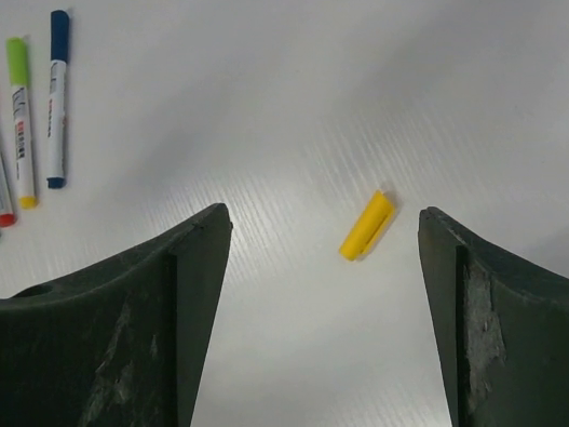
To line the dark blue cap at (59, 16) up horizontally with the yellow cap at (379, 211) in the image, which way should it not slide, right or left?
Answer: Left.
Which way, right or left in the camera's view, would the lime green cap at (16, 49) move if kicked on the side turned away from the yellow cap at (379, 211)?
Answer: Right.
